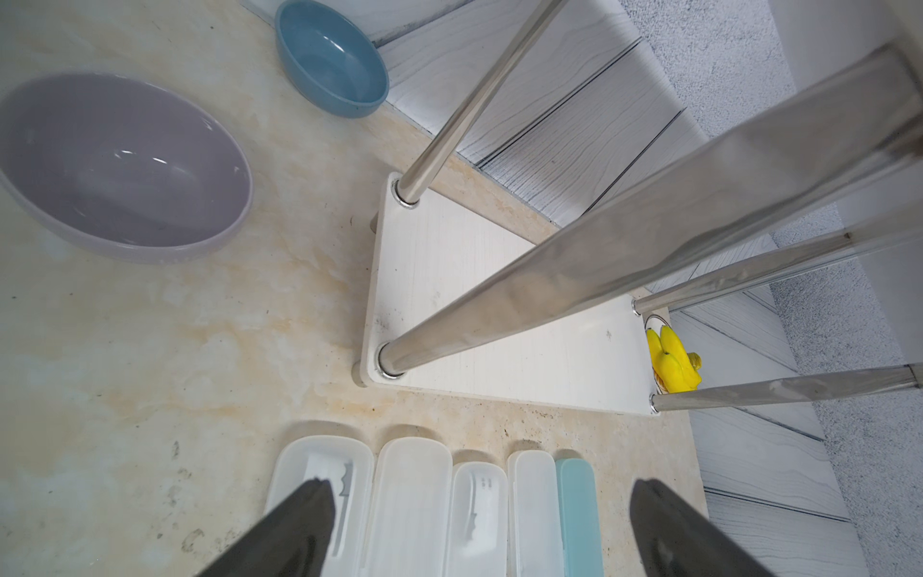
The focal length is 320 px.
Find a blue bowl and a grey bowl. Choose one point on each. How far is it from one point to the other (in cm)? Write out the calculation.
Blue bowl: pixel (331, 61), depth: about 37.9 cm
Grey bowl: pixel (123, 167), depth: about 22.4 cm
Gap across the image: about 19.4 cm
Depth gap = 37.9 - 22.4 = 15.5 cm
Distance = sqrt(gap across the image^2 + depth gap^2) = sqrt(19.4^2 + 15.5^2) = 24.8 cm
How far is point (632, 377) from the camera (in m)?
0.509
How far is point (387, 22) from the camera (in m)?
0.373
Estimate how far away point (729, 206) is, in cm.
9.0
